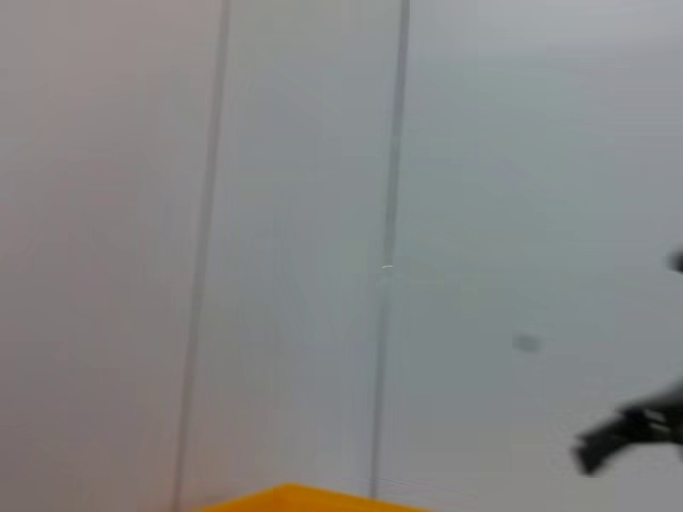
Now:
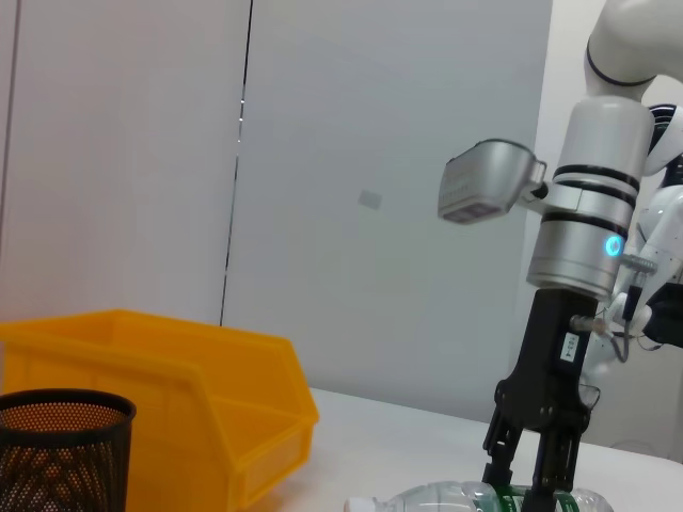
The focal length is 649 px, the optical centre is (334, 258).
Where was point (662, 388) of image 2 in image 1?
out of view
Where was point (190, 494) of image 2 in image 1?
out of view
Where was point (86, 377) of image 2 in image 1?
out of view
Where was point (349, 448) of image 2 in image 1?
out of view
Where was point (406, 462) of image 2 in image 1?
out of view
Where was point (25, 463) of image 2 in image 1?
out of view
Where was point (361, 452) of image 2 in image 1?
out of view
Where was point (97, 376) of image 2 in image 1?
out of view
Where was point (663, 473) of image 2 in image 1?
out of view
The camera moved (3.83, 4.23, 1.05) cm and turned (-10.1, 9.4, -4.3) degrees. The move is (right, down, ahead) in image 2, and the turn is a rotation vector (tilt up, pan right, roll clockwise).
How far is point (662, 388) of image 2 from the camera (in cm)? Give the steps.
In image 1: out of view, so can't triangulate
Depth by eye ~ 207.8 cm
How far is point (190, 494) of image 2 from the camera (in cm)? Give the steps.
In image 1: out of view, so can't triangulate
Depth by eye ~ 43.3 cm
